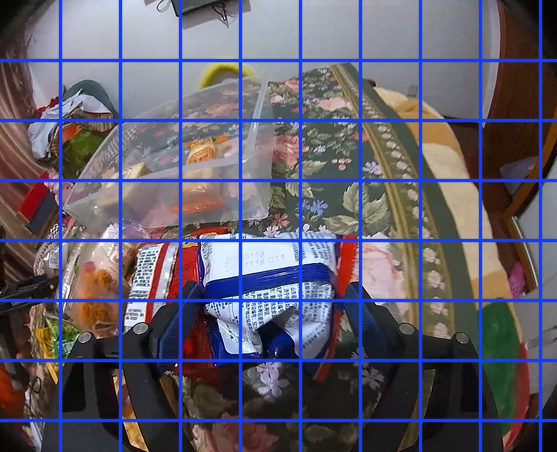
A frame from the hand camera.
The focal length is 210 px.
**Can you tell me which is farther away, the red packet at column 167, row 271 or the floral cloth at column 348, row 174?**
the floral cloth

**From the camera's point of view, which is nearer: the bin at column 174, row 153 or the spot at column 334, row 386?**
the spot at column 334, row 386

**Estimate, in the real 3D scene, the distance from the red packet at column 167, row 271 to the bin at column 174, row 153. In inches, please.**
about 8.5 inches

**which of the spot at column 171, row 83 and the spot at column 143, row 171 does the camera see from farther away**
the spot at column 171, row 83

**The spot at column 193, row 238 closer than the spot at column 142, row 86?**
yes

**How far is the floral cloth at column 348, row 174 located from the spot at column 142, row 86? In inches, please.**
about 62.9 inches

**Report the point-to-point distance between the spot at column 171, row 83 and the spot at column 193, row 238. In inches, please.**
about 58.0 inches

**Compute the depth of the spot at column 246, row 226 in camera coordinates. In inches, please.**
about 7.1 inches

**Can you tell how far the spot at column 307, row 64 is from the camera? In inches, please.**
about 40.0 inches

